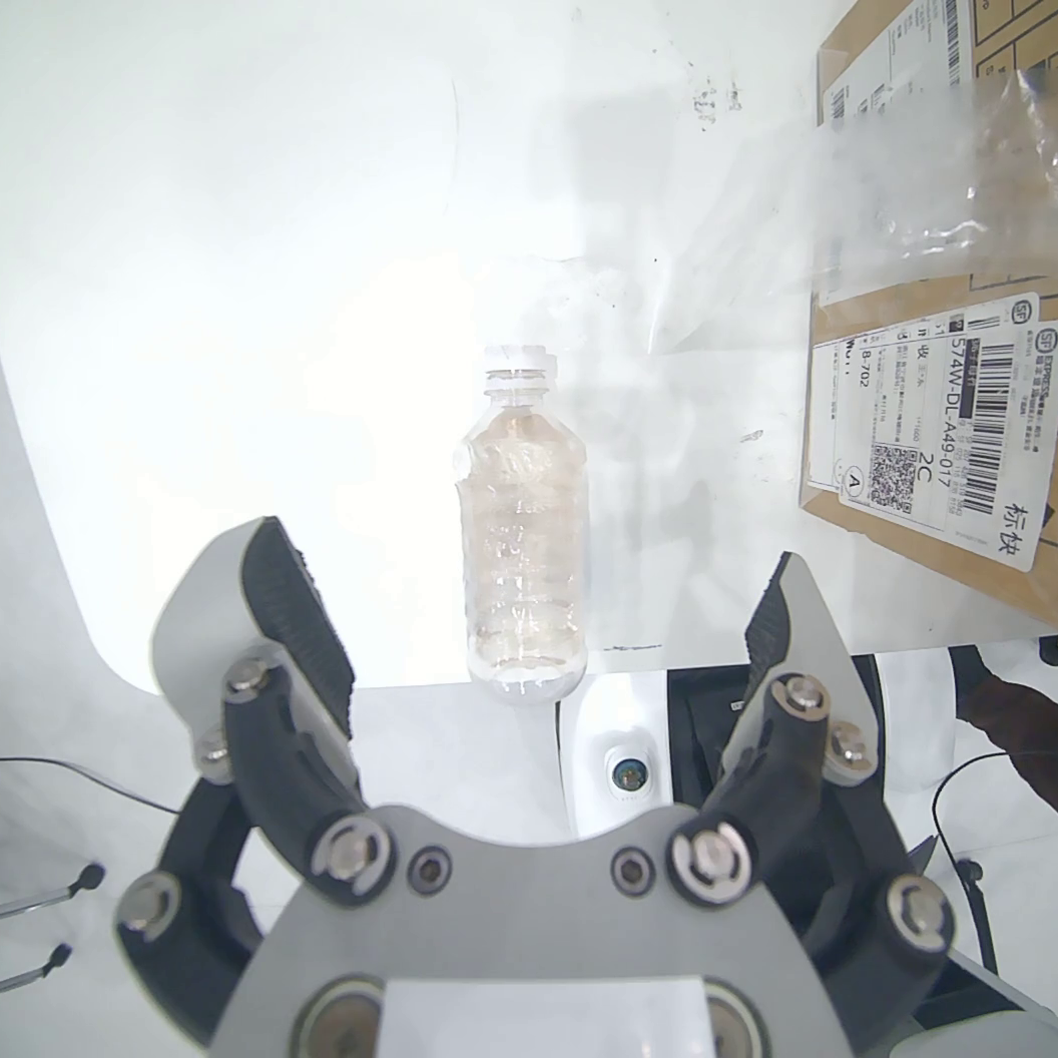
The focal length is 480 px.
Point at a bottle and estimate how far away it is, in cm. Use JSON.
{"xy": [520, 464], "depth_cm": 23.5}
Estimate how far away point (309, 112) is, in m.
0.22
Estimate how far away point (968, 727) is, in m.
1.04
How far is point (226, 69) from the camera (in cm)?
21.5
